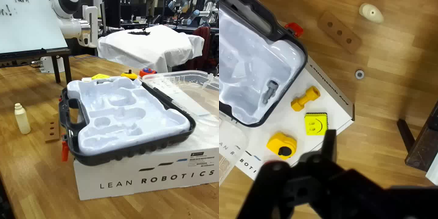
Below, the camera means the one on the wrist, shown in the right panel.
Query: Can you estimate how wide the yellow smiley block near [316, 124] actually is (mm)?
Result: I'd say 53 mm.
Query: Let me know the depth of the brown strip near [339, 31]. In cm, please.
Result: Depth: 56.7 cm.
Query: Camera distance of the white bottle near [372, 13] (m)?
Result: It's 0.473 m away.
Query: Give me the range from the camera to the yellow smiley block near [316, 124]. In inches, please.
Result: I'd estimate 20.6 in.
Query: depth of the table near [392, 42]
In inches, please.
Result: Its depth is about 22.8 in.
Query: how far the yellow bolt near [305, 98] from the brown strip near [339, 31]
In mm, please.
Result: approx 199 mm
